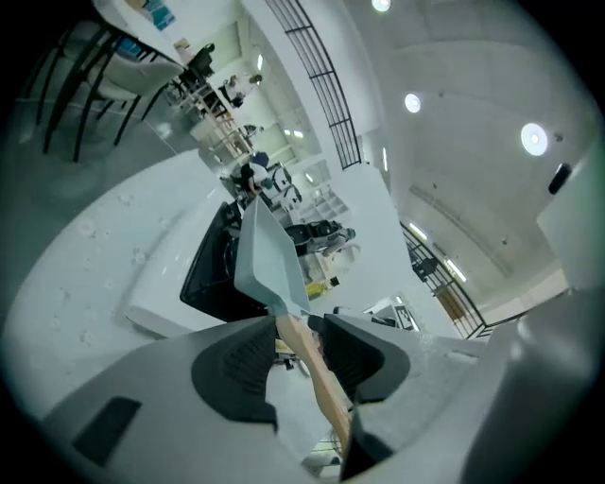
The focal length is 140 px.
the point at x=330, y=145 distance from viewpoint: 3.6 m
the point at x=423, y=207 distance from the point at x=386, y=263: 4.0 m
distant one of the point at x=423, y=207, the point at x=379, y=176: The point at x=423, y=207
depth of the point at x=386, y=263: 2.3 m
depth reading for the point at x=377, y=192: 3.1 m
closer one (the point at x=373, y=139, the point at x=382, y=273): The point at x=382, y=273
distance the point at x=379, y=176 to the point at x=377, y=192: 0.7 m
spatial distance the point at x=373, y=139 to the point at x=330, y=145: 1.6 m
